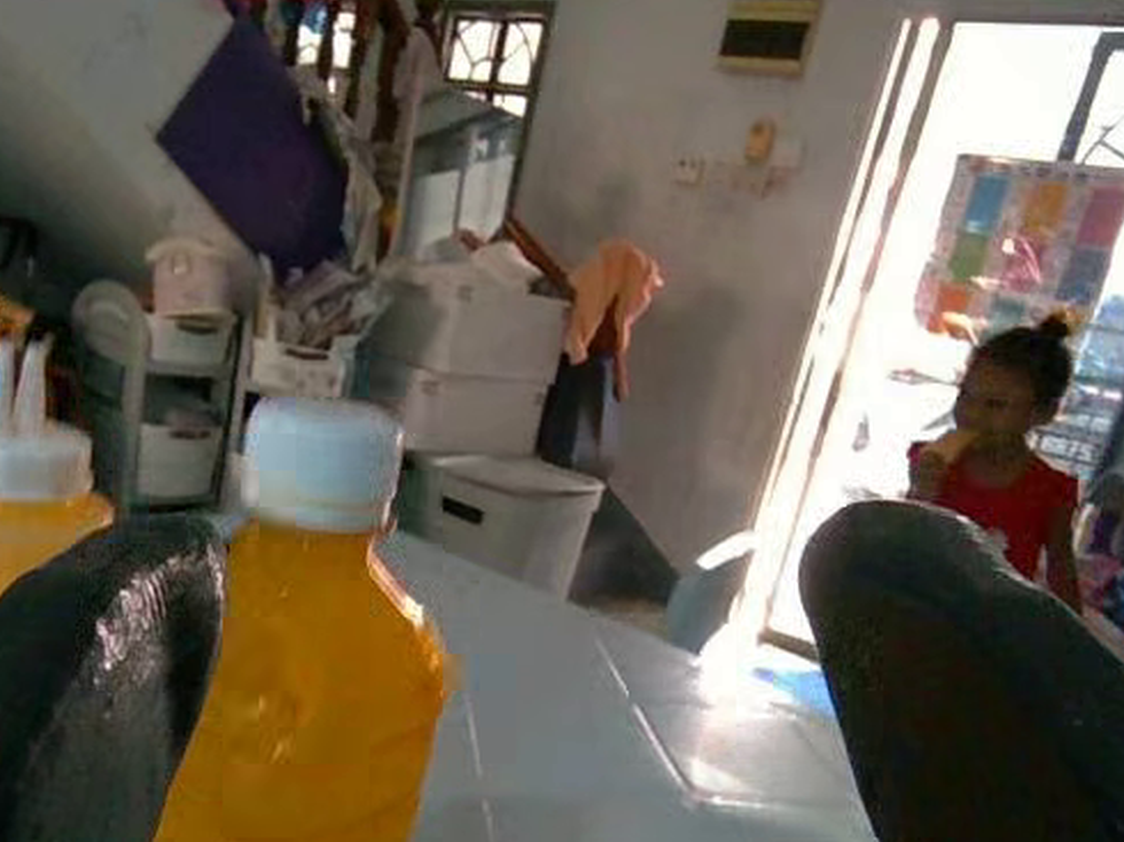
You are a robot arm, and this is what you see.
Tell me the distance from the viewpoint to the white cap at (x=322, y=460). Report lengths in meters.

0.160 meters

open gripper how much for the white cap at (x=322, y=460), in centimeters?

2.7 centimeters

